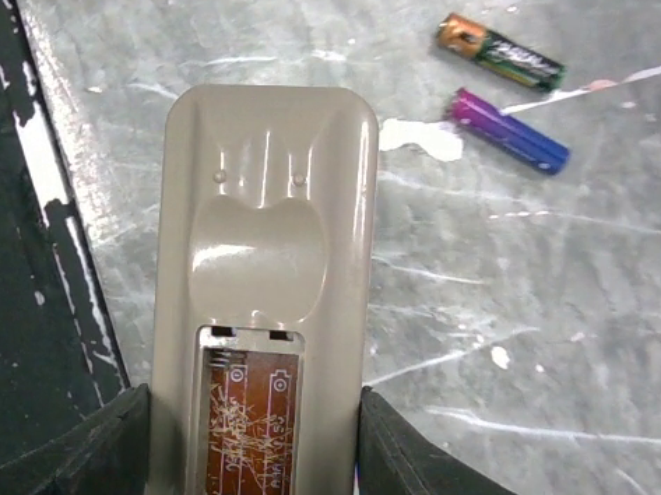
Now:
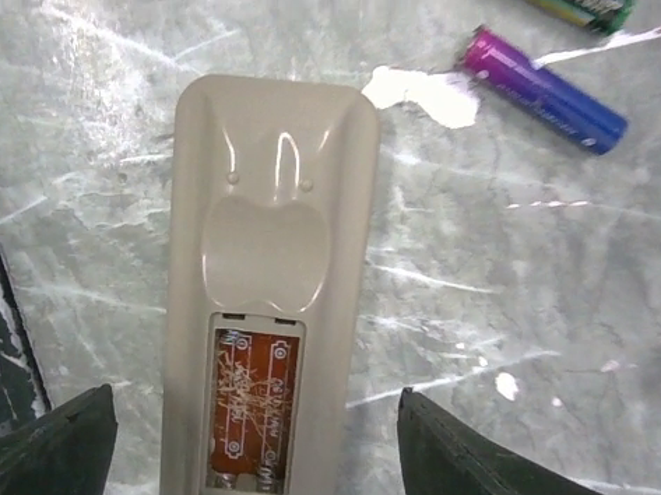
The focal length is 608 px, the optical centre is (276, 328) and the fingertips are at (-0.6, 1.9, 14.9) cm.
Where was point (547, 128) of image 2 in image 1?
[513, 158]
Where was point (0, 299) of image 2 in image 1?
[95, 308]
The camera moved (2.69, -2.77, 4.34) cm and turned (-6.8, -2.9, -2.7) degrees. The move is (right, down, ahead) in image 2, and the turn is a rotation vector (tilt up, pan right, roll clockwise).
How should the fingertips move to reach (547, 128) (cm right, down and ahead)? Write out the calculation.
Match in image 1: (513, 158)
Lens distortion: small
With the camera's turn undone = (513, 158) rotated by (6.8, 2.9, 2.7) degrees = (570, 85)
Disparity in y = 85 - 128 = -43 px
Pixels from centre = 85 - 328 = -243 px
Depth = (focal length * move down - pixels from centre * move ahead) / disparity = (608 * (-2.77) - (-243) * 4.34) / (-43) = (-1684.16 - (-1054.62)) / (-43) = -629.54 / (-43) = 14.6 cm
Right of the camera = (x - centre x) * depth / focal length = (547 - 276) * 14.6 / 608 = 6.5 cm
Down from the camera = (y - centre y) * depth / focal length = (128 - 328) * 14.6 / 608 = -4.8 cm
Offset = (right, down, depth) - fingertips = (6.5, -4.8, 14.6) - (-0.6, 1.9, 14.9) = (7.1, -6.7, -0.3) cm
Between the fingers? no
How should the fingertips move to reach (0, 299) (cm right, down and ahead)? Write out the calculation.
Match in image 1: (95, 308)
Lens distortion: small
With the camera's turn undone = (95, 308) rotated by (6.8, 2.9, 2.7) degrees = (129, 228)
Disparity in x = 129 - 0 = 129 px
Pixels from centre = 129 - 276 = -147 px
Depth = (focal length * move right - pixels from centre * move ahead) / disparity = (608 * 2.69 - (-147) * 4.34) / 129 = (1635.52 - (-637.98)) / 129 = 2273.5 / 129 = 17.6 cm
Right of the camera = (x - centre x) * depth / focal length = (0 - 276) * 17.6 / 608 = -8.0 cm
Down from the camera = (y - centre y) * depth / focal length = (299 - 328) * 17.6 / 608 = -0.8 cm
Offset = (right, down, depth) - fingertips = (-8.0, -0.8, 17.6) - (-0.6, 1.9, 14.9) = (-7.4, -2.7, 2.7) cm
Between the fingers? no
